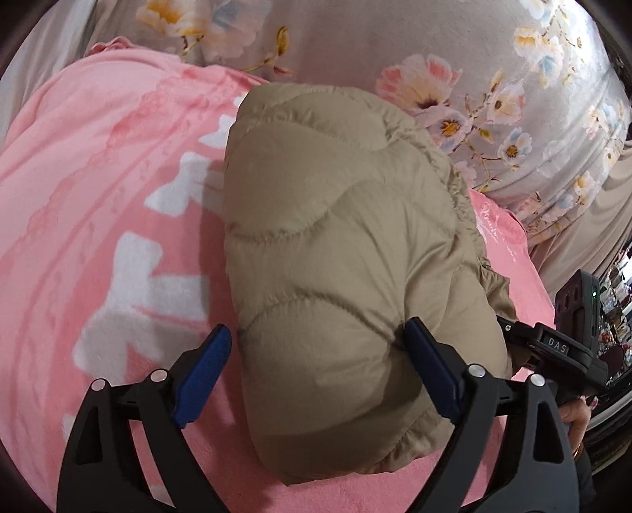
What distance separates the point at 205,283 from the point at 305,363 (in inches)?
4.55

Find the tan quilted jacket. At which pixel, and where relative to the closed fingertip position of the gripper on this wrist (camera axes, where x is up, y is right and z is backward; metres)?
(340, 257), offset (0.034, 0.011, 0.027)

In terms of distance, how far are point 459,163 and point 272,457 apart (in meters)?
0.859

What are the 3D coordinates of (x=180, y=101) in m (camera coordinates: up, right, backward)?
(0.244, -0.214, -0.282)

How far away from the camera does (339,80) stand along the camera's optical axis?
431mm

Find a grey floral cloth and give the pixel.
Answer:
[454,59]

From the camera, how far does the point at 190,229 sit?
0.638ft

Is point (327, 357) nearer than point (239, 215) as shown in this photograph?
Yes

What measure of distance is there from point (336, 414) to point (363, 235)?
8.0 cm

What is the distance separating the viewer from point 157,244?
0.168m

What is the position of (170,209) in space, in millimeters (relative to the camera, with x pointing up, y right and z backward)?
(44, -136, -196)

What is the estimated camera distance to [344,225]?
11.0 cm

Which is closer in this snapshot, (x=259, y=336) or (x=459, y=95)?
(x=259, y=336)

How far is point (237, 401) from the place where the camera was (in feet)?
0.413

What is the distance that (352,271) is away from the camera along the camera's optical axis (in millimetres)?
103

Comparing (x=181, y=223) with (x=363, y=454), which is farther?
(x=181, y=223)

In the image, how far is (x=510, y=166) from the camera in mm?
615

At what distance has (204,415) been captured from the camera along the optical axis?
11.0 cm

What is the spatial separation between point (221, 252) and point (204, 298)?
0.048 metres
